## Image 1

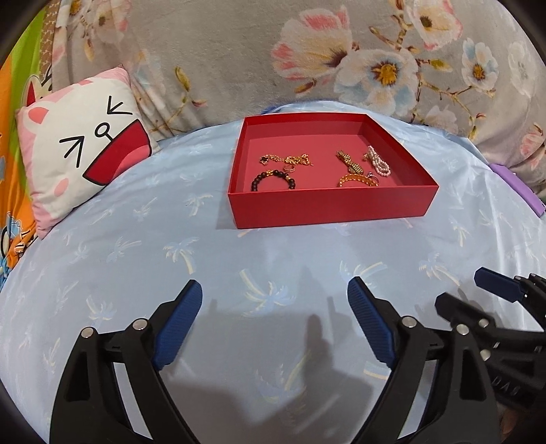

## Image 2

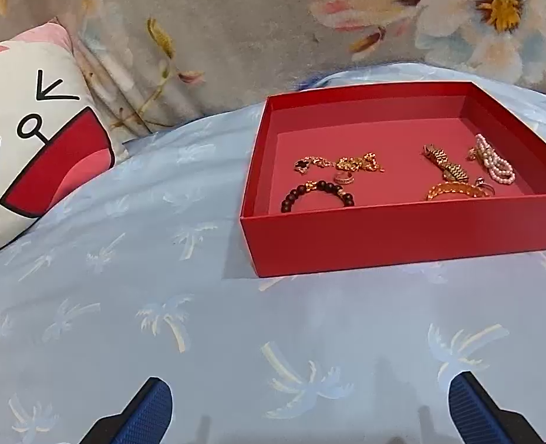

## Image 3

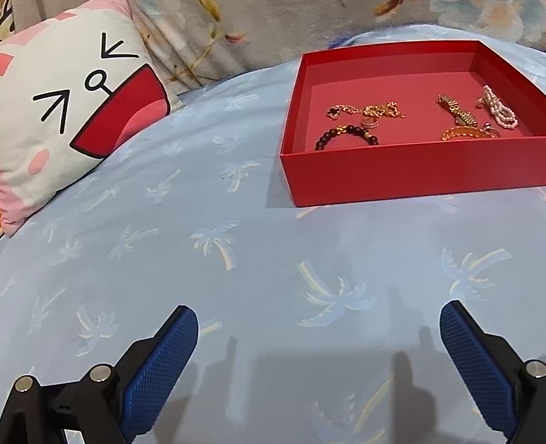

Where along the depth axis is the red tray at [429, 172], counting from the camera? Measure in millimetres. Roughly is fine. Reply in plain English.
The red tray at [429, 172] sits about 197 mm away.

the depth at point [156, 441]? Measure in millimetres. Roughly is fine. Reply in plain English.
That's 125 mm.

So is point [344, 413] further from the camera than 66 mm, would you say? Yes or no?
yes

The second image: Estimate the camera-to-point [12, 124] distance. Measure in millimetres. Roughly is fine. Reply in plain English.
Looks like 372 mm.

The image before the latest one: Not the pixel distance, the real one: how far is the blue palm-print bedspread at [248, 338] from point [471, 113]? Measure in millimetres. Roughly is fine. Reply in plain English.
approx 364 mm

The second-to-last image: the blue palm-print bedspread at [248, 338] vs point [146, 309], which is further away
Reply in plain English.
Point [146, 309] is more distant.

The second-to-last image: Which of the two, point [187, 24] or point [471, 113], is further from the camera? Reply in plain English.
Point [187, 24] is the more distant one.

